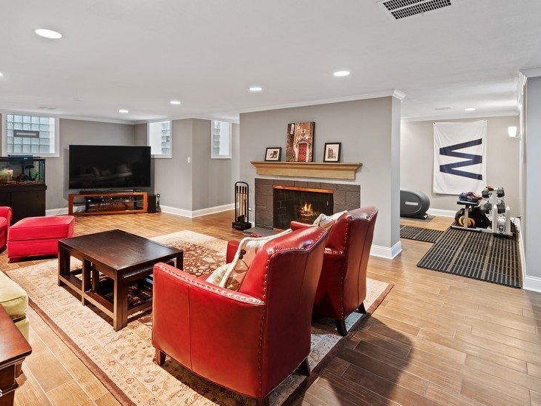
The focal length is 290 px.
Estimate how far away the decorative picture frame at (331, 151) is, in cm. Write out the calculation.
Edge pixels: (332, 142), (332, 162)
Real span ≈ 28.9 cm
Span in pixels = 162 - 142 = 20 px
Depth = focal length · real span / span in pixels = 290 · 28.9 / 20 = 419.1 cm
